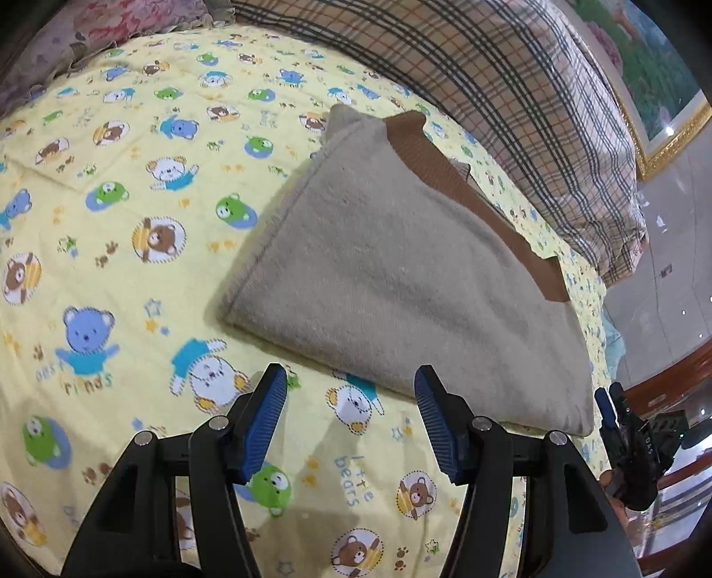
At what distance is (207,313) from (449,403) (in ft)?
0.370

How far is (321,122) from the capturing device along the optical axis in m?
0.231

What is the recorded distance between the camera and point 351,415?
5.14 inches

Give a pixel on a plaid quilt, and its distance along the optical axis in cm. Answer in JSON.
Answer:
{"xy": [511, 111], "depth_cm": 34.6}

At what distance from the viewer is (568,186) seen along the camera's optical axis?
0.431m

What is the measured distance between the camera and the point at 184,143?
14.9 centimetres

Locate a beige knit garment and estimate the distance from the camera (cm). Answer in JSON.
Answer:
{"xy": [400, 276], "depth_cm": 17.1}

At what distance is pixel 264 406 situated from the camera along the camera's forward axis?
3.39 inches

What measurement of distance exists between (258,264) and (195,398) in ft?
0.234

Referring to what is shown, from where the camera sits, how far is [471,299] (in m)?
0.198

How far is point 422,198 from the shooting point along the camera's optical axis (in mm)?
222

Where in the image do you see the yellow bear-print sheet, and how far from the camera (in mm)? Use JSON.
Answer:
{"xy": [133, 266], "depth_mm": 106}

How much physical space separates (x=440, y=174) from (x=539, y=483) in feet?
0.951

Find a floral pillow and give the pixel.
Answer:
[89, 35]

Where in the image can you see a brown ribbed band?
[467,187]

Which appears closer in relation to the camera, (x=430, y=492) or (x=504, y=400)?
(x=430, y=492)

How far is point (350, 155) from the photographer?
19.1 centimetres

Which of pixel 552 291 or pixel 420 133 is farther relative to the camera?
pixel 552 291

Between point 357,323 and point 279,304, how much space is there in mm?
43

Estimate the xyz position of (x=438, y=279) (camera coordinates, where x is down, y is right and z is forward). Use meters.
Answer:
(-0.014, 0.062, 0.186)

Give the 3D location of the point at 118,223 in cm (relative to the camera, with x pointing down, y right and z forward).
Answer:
(-4.2, -12.8, 10.7)

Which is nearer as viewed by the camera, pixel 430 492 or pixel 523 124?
pixel 430 492
